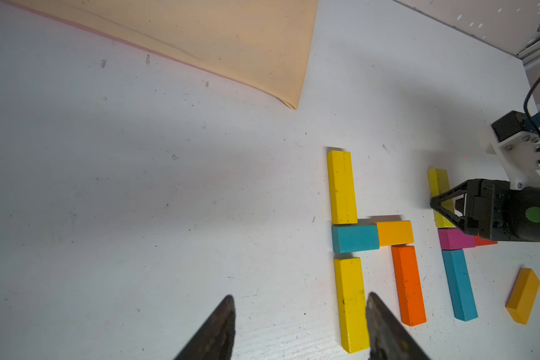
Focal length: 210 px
The magenta block lies to the gripper's right.
The camera is separated from the magenta block by thirty-two centimetres.
